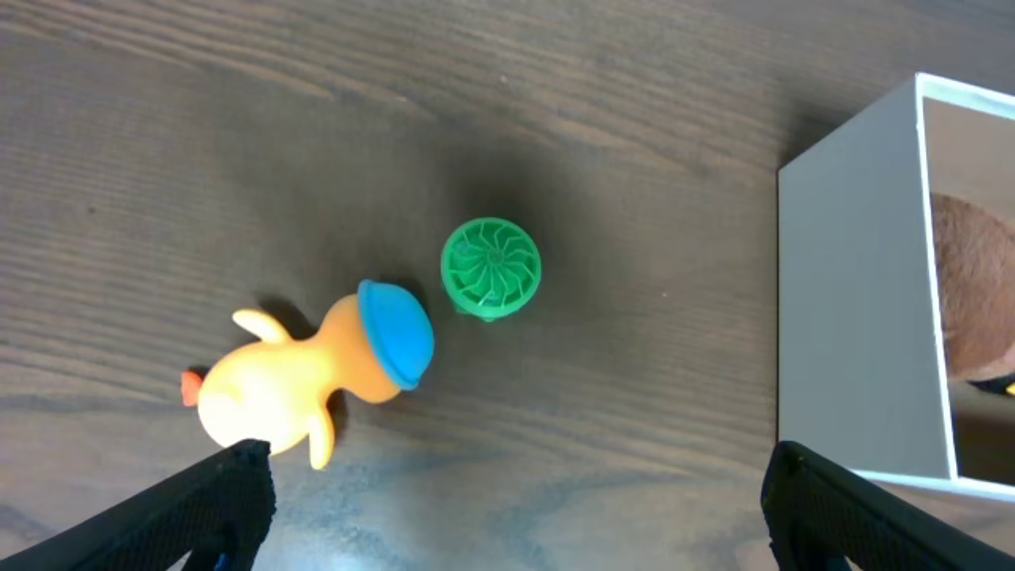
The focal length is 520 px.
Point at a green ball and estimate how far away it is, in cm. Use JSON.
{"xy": [492, 267], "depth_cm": 26.0}
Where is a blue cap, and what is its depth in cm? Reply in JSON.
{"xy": [397, 324], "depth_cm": 23.0}
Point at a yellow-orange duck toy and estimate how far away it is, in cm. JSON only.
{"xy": [262, 394], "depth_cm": 21.0}
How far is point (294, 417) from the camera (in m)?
0.22
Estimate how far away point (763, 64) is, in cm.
36.0
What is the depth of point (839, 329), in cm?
25.7
